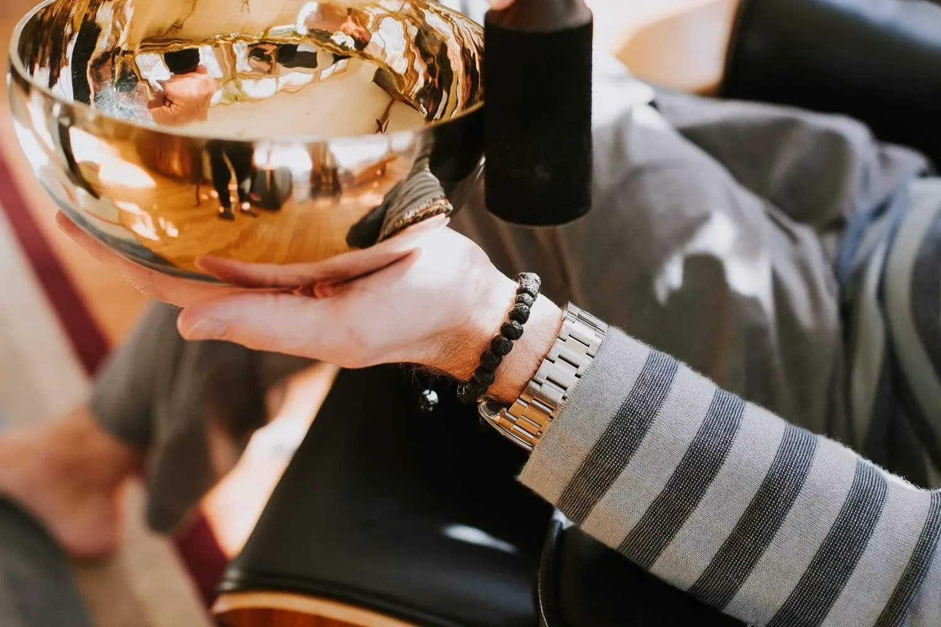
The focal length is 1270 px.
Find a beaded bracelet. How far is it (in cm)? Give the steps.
Location: (502, 340)
Endpoints: (467, 404), (537, 274)
Size in the image = √((537 − 467)² + (404 − 274)²) = 148 px
True size ≈ 6.1 cm
Depth = focal length × true size / size in the image = 1270 × 6.1 / 148 = 52.3 cm
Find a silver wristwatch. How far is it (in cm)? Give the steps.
Location: (549, 380)
Endpoints: (508, 438), (595, 318)
Size in the image = √((595 − 508)² + (438 − 318)²) = 148 px
True size ≈ 6.1 cm
Depth = focal length × true size / size in the image = 1270 × 6.1 / 148 = 52.3 cm
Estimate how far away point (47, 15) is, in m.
0.496
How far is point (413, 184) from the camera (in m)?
0.440
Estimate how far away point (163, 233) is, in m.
0.438
